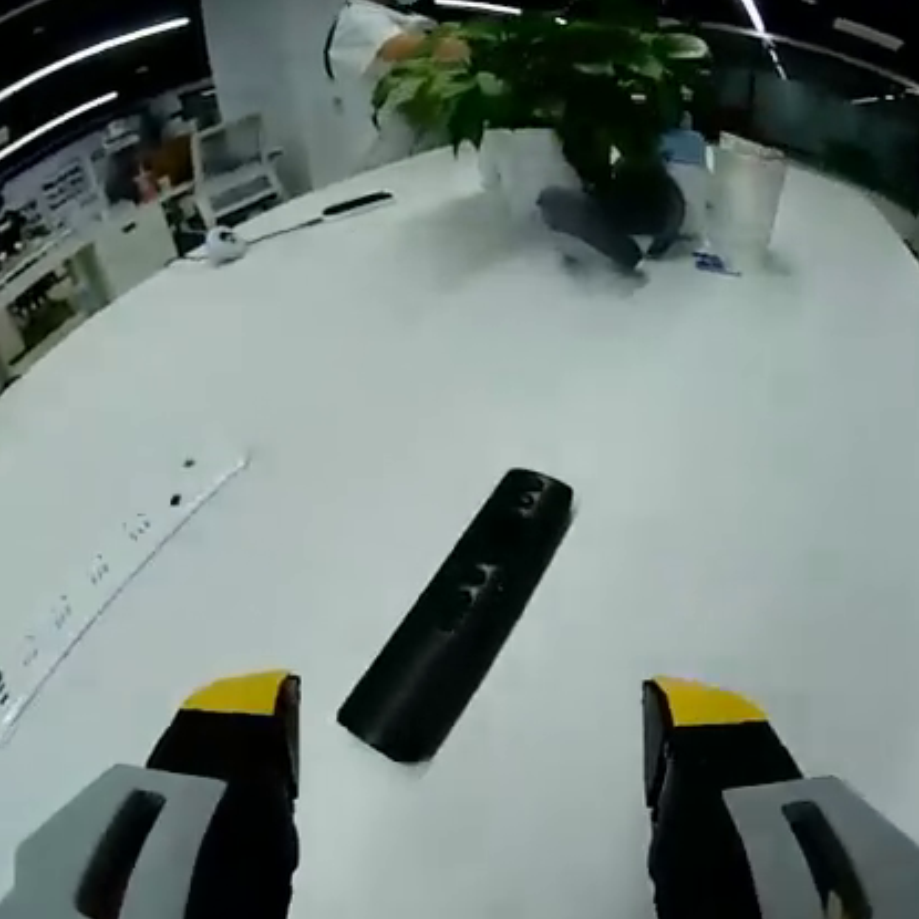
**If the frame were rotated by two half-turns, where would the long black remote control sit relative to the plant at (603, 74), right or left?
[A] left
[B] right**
[A] left

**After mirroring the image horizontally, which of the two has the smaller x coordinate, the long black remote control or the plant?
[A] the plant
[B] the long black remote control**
[A] the plant

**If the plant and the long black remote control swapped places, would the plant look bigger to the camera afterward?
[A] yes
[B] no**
[A] yes

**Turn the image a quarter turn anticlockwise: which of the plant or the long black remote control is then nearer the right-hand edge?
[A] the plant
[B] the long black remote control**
[B] the long black remote control

